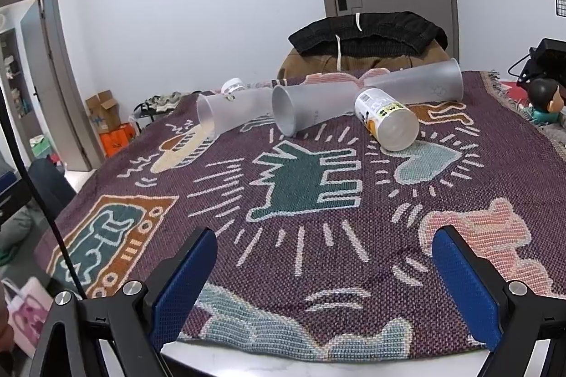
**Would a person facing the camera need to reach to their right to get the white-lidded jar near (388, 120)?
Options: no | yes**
no

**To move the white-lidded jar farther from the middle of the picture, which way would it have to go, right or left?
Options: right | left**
right

